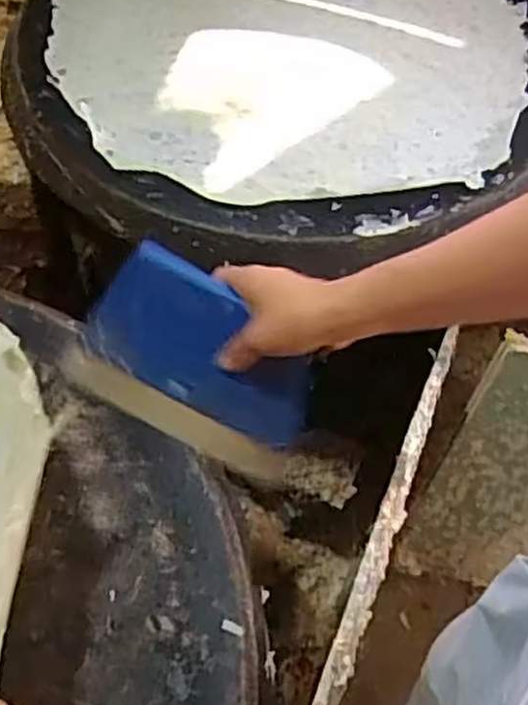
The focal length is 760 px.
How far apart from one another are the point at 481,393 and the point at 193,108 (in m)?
0.421

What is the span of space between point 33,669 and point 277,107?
52.3 centimetres

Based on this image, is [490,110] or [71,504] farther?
[490,110]

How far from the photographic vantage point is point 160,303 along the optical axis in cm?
55.6

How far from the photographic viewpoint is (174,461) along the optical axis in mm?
576

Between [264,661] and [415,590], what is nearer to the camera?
[264,661]

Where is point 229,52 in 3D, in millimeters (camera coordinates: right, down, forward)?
(-35, -309, 765)

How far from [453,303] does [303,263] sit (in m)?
0.239

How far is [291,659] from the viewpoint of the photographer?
1.185 metres

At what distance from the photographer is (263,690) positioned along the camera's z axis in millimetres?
516

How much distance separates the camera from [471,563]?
1.109 metres

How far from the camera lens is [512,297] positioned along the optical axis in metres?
0.449

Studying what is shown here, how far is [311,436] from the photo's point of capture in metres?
1.072

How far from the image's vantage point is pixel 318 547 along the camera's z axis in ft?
4.055

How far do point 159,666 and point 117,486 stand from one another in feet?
0.405

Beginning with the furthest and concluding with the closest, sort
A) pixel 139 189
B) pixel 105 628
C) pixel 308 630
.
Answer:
1. pixel 308 630
2. pixel 139 189
3. pixel 105 628

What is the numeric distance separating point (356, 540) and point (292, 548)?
10.4cm

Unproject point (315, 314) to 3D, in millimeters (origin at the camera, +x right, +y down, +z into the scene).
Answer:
(33, -25, 482)

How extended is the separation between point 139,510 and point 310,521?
671 mm

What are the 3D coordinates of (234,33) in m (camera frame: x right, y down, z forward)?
(-0.031, -0.333, 0.774)

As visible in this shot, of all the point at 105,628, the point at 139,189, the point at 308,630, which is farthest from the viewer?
the point at 308,630

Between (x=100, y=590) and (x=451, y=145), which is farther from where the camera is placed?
(x=451, y=145)

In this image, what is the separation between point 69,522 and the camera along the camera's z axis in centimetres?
54.3
